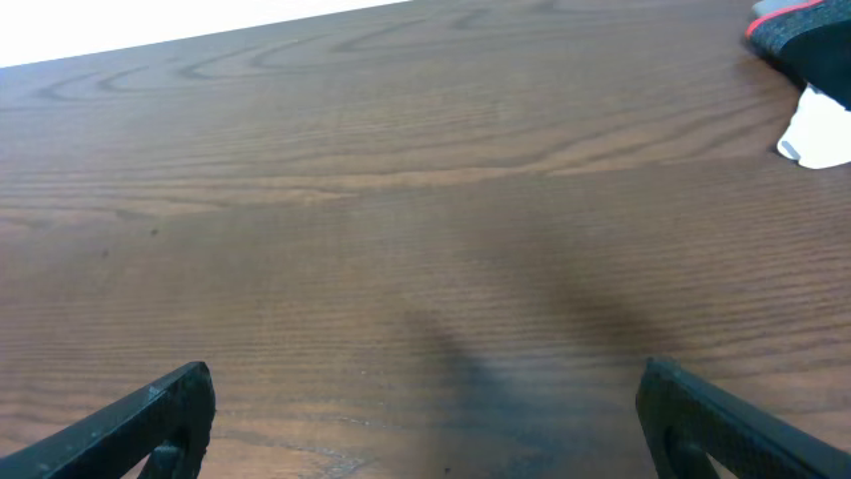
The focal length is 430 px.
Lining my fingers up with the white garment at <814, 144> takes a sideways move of 25 cm to the right.
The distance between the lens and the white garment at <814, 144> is 28 cm.
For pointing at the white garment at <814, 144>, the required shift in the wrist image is up.
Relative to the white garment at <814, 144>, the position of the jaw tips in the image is lower.
